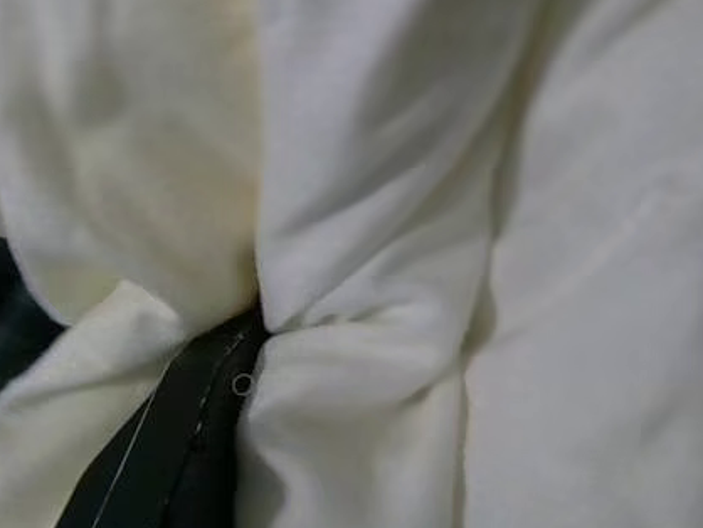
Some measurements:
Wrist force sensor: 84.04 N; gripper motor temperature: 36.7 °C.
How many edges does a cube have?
A cube has twelve edges.

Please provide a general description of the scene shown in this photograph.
The photograph is a blurry close-up of pale, off-white fabric that falls in soft folds and creases across most of the view. A dark strip with a line of stitching emerges from between the folds at the lower left, and another dark area is visible at the left edge.

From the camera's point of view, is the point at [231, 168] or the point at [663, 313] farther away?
The point at [231, 168] lies farther out.

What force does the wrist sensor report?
84.04 N

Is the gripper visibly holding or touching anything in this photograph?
Unclear; no gripper is clearly visible.

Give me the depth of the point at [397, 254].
The camera is 0.078 m from the point at [397, 254].

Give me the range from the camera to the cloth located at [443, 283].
0.078 m, roughly.

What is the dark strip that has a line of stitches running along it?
Apparently a piece of dark, stitched fabric.

